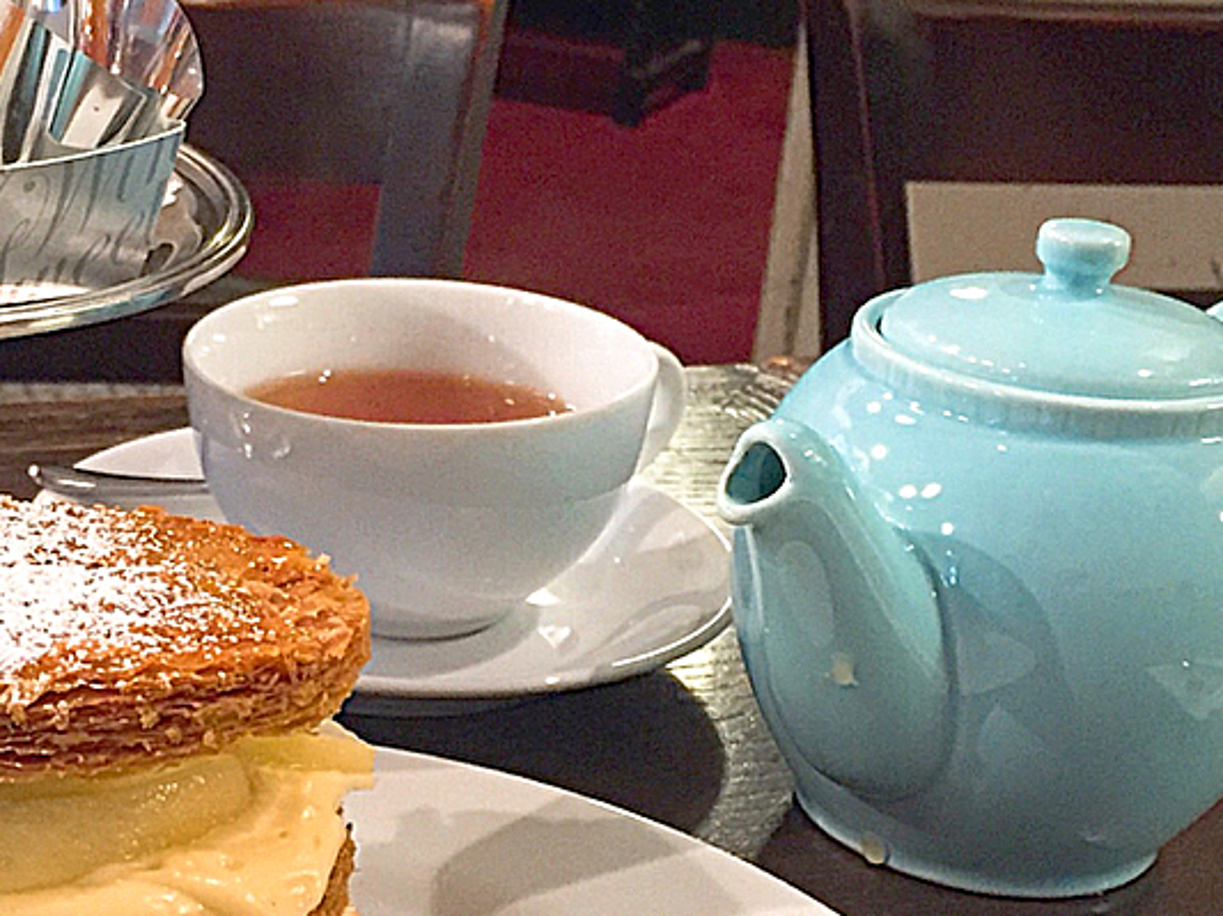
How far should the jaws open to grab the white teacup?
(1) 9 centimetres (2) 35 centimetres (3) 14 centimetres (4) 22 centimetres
(1) 9 centimetres
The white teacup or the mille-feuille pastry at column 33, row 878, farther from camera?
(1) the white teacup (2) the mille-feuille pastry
(1) the white teacup
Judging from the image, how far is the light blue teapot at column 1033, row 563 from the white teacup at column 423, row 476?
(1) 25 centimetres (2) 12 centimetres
(2) 12 centimetres
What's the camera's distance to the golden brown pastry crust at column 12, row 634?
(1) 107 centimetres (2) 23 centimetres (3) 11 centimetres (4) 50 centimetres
(4) 50 centimetres
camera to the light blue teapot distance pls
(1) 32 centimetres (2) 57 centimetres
(2) 57 centimetres
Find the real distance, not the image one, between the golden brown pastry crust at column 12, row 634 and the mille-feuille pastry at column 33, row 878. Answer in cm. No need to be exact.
4 centimetres
